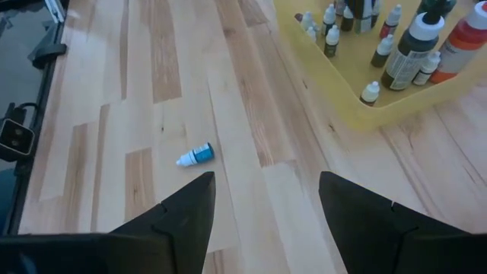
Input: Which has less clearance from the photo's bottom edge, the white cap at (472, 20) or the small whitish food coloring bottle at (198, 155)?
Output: the small whitish food coloring bottle
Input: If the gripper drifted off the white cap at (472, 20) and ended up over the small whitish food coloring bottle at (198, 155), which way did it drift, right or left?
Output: left
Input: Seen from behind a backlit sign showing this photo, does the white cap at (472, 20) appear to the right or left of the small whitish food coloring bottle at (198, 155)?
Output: left
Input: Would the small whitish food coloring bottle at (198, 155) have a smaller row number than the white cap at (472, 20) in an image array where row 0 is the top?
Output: no
